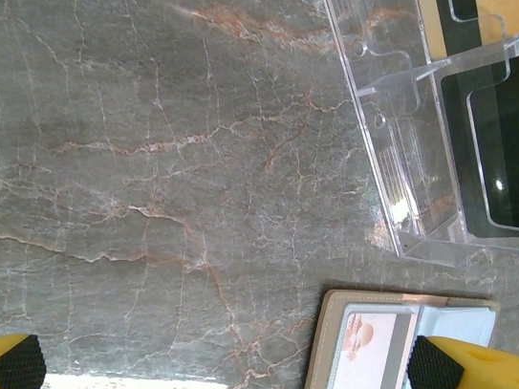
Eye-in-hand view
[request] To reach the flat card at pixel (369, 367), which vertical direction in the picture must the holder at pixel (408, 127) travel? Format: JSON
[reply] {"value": "down"}
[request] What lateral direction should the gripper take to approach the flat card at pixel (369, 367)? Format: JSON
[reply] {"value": "right"}
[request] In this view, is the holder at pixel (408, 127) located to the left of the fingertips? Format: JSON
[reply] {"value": false}
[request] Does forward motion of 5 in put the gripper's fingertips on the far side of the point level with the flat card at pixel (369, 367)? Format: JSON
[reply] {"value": true}
